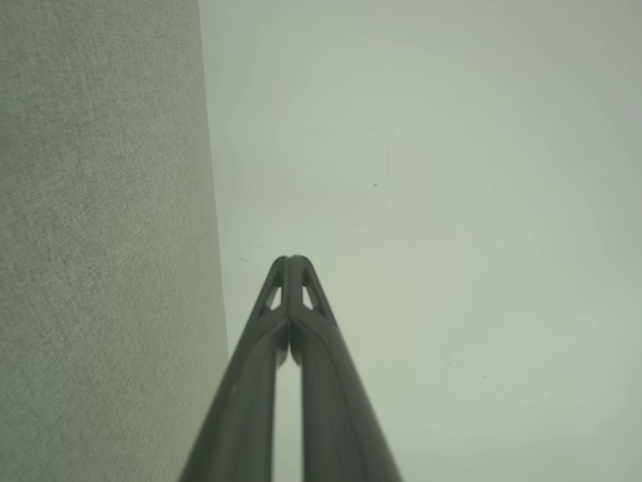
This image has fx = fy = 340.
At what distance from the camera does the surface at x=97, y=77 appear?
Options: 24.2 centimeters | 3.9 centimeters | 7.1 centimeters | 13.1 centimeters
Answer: 13.1 centimeters
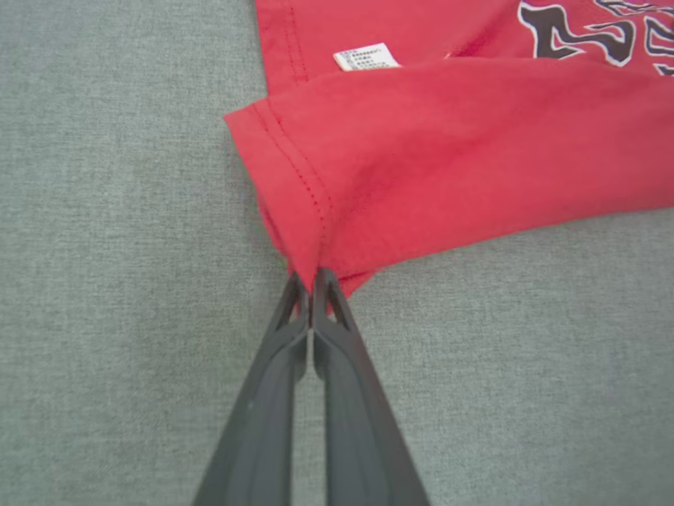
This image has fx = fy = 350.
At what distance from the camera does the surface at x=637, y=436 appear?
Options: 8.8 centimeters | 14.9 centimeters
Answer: 14.9 centimeters
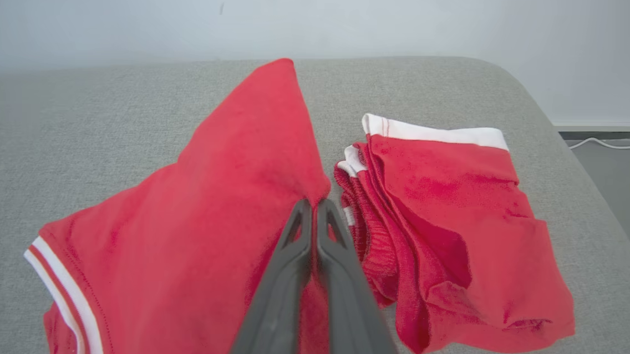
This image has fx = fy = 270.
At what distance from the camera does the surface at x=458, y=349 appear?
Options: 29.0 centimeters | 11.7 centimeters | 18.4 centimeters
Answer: 18.4 centimeters
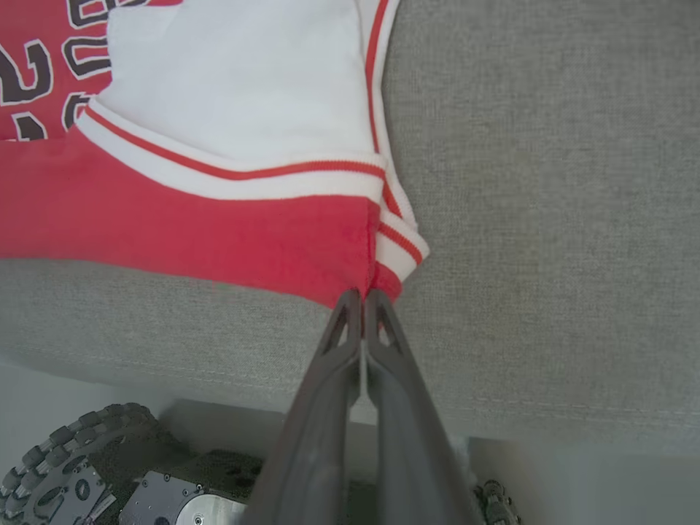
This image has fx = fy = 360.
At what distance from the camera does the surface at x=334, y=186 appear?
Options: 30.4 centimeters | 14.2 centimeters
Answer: 14.2 centimeters
